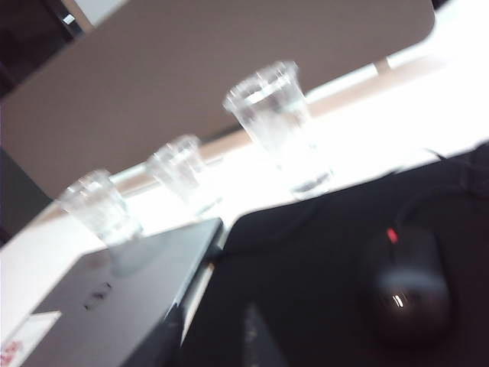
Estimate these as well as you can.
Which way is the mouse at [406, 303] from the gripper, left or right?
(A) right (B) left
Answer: A
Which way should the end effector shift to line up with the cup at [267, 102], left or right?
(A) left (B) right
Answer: B
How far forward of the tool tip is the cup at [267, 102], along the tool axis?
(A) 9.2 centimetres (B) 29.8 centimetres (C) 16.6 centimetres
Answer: B
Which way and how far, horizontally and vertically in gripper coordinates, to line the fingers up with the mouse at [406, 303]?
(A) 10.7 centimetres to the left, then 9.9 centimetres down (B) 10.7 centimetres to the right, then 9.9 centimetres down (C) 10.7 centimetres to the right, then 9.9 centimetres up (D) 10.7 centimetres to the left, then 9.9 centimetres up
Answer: B
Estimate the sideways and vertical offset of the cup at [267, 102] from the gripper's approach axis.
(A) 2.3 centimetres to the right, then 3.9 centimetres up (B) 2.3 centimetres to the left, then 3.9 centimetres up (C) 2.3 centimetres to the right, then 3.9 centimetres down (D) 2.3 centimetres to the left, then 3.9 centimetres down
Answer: C
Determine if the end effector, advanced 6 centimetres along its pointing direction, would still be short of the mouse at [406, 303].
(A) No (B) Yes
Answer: B
